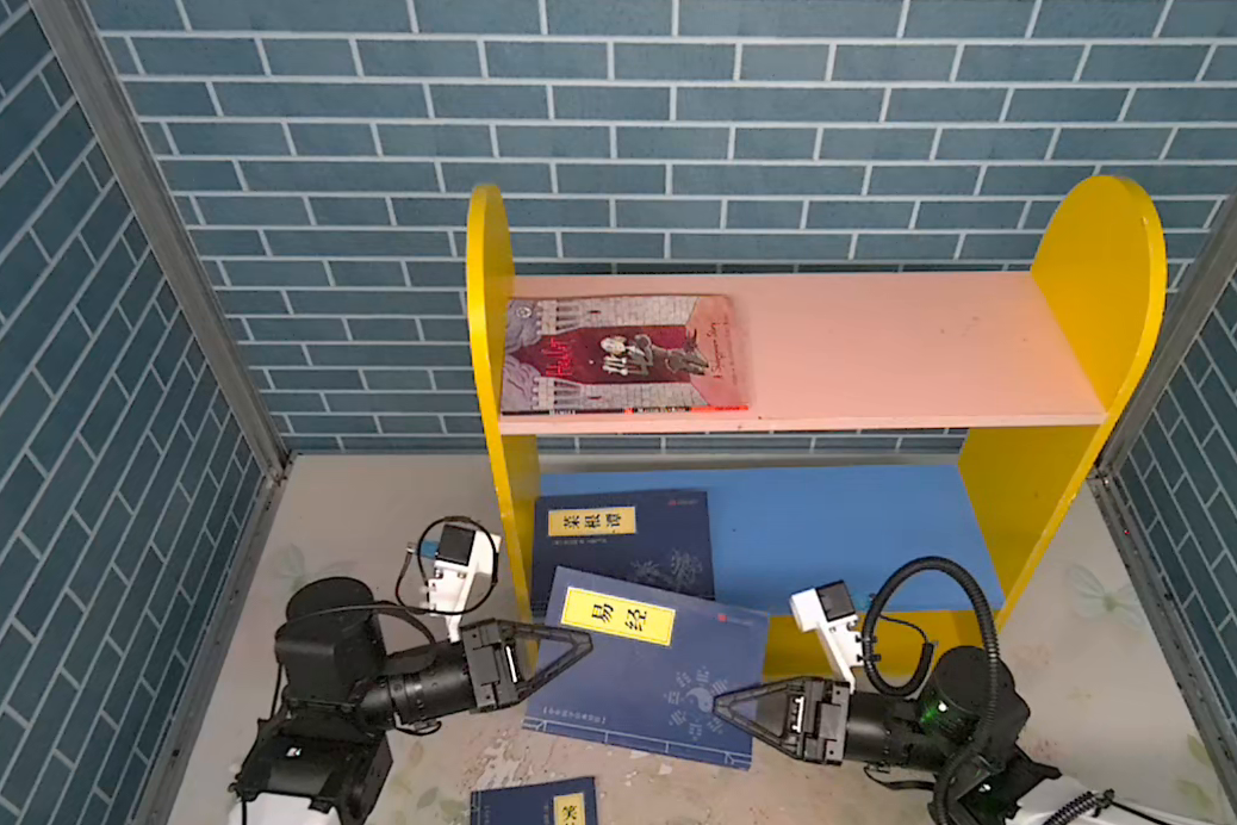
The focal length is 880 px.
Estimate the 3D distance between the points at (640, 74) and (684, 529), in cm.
46.4
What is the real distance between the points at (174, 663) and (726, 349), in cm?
76.1
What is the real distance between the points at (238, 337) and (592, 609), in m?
0.718
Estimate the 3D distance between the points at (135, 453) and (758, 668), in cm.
72.4
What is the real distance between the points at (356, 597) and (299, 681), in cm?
6.5
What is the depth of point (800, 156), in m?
0.952
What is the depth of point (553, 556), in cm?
92.1
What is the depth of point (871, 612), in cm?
72.5
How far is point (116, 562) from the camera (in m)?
0.921
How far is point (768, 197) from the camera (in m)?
0.987
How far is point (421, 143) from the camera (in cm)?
94.3
